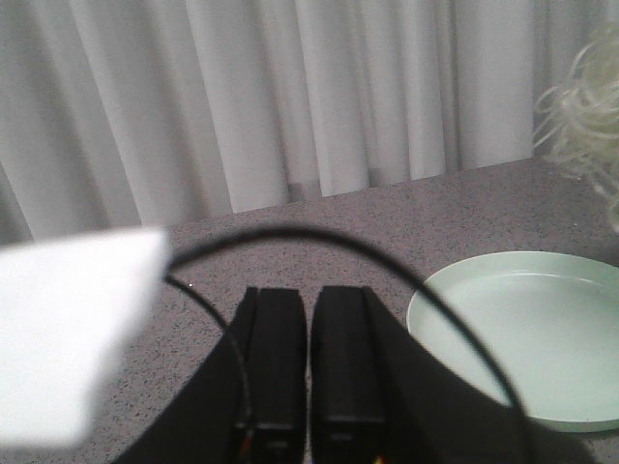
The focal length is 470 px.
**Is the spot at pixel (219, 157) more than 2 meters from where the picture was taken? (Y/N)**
N

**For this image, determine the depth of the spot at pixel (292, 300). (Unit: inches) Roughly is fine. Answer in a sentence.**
From the viewpoint of this photo, the spot at pixel (292, 300) is 4 inches away.

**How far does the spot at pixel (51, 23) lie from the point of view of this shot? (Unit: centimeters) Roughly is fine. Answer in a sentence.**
The spot at pixel (51, 23) sits 62 centimeters from the camera.

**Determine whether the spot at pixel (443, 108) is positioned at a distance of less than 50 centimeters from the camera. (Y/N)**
N

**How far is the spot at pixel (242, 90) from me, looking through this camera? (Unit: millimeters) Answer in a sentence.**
The spot at pixel (242, 90) lies at roughly 617 millimeters from the camera.

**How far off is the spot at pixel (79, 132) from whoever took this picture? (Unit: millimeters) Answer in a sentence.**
The camera is separated from the spot at pixel (79, 132) by 685 millimeters.

